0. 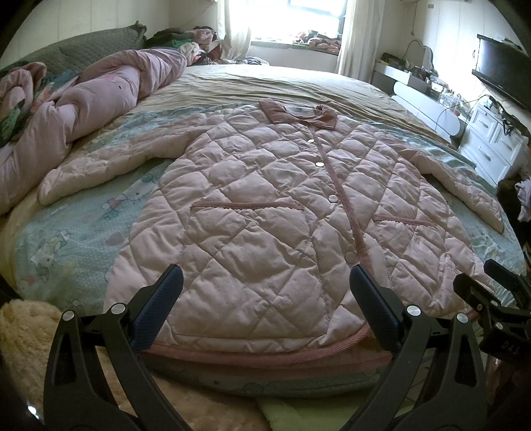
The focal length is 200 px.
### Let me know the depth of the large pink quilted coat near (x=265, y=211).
0.244 m.

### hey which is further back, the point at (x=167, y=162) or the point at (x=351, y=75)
That's the point at (x=351, y=75).

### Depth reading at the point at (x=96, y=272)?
Around 0.196 m.

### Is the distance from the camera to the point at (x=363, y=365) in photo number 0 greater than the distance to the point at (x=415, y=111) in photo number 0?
Nope.

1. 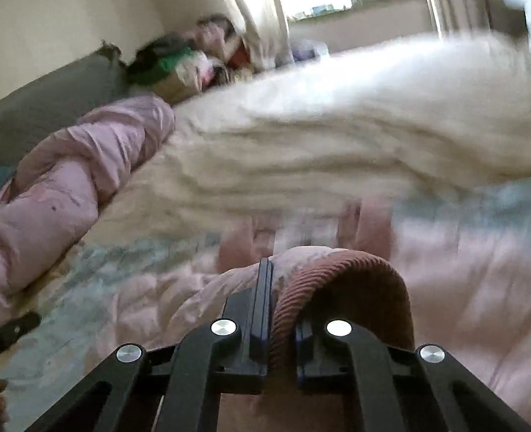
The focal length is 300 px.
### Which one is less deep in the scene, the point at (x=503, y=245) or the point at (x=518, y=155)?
The point at (x=503, y=245) sits closer.

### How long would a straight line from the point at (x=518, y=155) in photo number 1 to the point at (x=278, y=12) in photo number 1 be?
2.237 m or so.

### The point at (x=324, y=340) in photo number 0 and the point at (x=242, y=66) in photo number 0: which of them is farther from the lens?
I'd go with the point at (x=242, y=66) in photo number 0.

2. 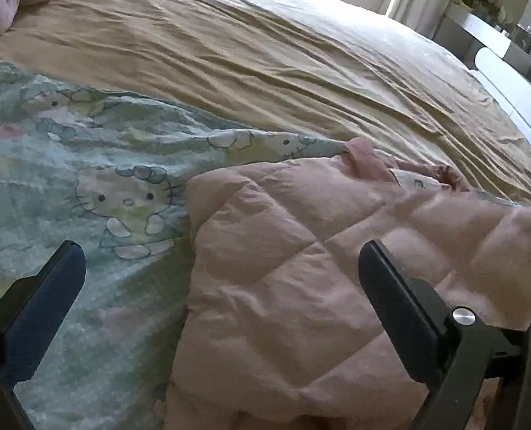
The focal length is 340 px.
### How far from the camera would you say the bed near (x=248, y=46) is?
Looks like 0.590 m.

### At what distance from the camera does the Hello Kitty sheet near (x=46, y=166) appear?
Somewhere near 0.282 m.

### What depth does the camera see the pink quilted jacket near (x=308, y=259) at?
Looks like 0.241 m.

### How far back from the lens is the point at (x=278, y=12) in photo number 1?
Roughly 2.002 m.

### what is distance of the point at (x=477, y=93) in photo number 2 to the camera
Close to 0.985 m.

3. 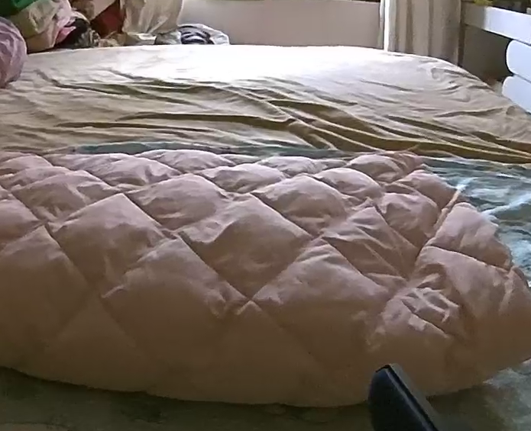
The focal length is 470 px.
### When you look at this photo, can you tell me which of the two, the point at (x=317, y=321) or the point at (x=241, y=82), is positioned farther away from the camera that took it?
the point at (x=241, y=82)

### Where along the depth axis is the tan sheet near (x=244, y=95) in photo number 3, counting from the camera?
Around 1.003 m.

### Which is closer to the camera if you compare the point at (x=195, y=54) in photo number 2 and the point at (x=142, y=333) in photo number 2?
The point at (x=142, y=333) in photo number 2 is nearer.

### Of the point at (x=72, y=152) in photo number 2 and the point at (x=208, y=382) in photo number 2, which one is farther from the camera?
Probably the point at (x=72, y=152) in photo number 2.

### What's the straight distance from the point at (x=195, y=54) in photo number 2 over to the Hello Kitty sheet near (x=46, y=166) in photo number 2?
approx 0.339 m

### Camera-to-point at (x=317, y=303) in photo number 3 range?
Looks like 0.274 m.

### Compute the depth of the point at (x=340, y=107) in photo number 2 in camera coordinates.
Depth: 0.539 m.

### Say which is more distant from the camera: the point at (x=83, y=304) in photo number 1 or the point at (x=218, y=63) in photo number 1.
It would be the point at (x=218, y=63) in photo number 1.

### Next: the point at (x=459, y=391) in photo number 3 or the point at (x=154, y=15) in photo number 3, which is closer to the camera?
I'd say the point at (x=459, y=391) in photo number 3.

